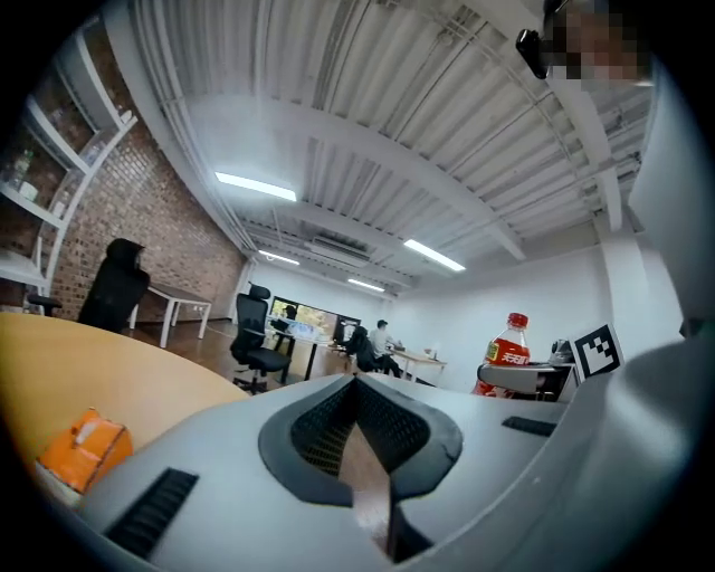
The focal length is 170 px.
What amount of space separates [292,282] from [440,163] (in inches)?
190.91

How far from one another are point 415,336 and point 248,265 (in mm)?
5571

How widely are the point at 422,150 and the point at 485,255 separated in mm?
2456

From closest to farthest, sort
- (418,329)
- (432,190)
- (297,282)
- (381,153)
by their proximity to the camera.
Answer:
(381,153), (432,190), (418,329), (297,282)

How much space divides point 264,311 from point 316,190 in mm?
1924

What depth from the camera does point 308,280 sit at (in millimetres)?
5230

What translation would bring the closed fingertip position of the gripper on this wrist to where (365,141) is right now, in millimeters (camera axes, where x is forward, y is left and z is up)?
(1211, -96, 1416)

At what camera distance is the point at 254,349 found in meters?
1.54

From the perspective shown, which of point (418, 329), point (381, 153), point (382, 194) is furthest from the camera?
point (418, 329)

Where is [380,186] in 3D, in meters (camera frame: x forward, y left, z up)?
(2.060, -0.340, 1.319)

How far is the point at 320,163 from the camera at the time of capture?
6.177 feet

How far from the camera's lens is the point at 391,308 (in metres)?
5.79

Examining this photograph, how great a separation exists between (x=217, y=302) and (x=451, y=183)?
5.68m

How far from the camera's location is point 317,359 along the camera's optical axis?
3.77 m

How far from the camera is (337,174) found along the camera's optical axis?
2.02m

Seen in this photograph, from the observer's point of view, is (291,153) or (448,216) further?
(448,216)

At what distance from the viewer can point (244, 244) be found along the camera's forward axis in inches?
176.87

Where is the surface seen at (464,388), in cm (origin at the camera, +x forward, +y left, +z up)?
(251.4, -201.7, -192.1)

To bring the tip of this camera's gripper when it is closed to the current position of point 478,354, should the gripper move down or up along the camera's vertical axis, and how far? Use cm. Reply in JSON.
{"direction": "down", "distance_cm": 119.8}

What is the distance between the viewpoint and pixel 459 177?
1.56 metres

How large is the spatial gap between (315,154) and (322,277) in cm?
375.0

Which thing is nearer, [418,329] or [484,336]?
[484,336]

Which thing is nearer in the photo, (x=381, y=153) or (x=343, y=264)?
(x=381, y=153)

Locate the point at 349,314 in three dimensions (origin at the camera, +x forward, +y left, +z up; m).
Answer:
(5.472, 0.193, -0.986)

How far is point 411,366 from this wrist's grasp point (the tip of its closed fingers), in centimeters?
466.7

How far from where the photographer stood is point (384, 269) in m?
4.82

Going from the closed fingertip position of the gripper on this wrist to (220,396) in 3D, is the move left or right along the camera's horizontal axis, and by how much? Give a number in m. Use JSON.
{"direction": "left", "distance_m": 0.417}
